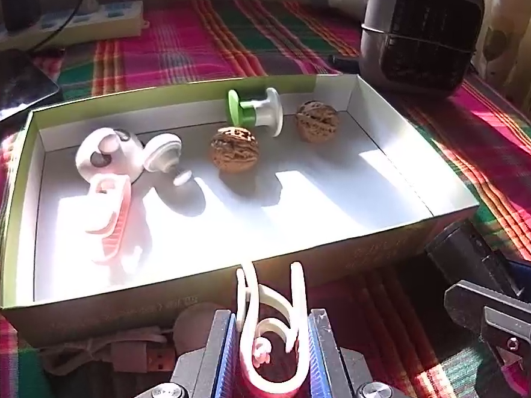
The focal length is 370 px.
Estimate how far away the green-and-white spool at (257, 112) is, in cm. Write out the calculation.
Actual size: about 3.5 cm
Opposite edges: (229, 114), (283, 111)
Size in the image = sqrt((283 - 229)^2 + (114 - 111)^2) = 54 px
Depth = focal length * actual size / size in the image = 370 * 3.5 / 54 = 24.0 cm
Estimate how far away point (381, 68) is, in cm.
31.1
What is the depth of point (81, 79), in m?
0.287
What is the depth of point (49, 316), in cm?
12.2
